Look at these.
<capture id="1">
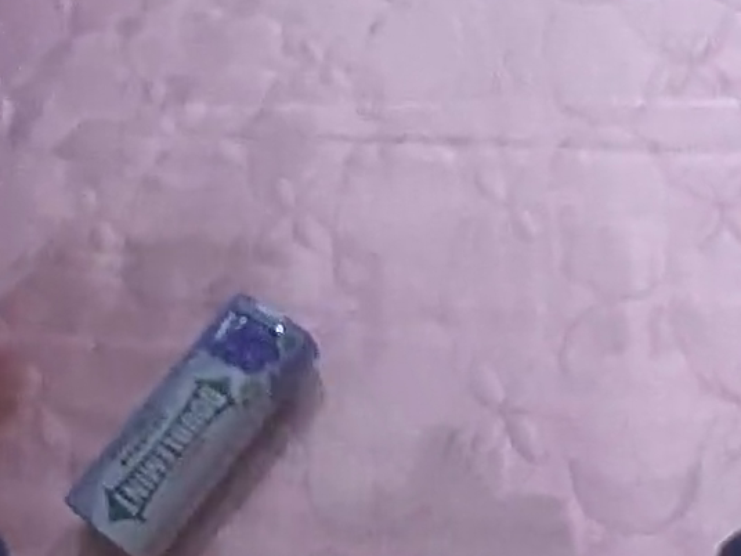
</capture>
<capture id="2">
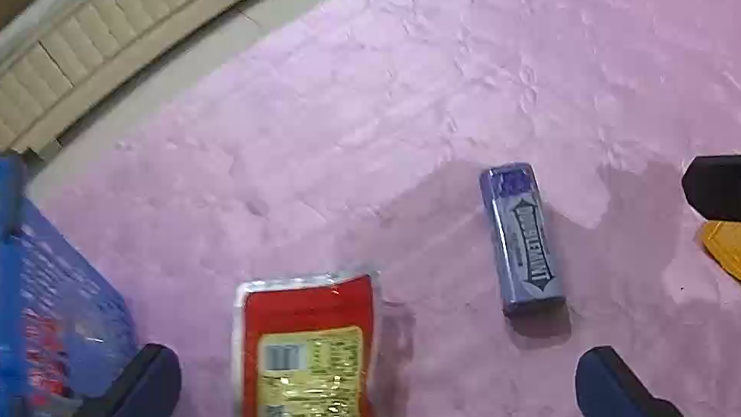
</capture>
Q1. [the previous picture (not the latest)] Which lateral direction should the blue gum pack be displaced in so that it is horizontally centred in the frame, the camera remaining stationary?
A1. right

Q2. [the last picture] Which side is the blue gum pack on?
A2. right

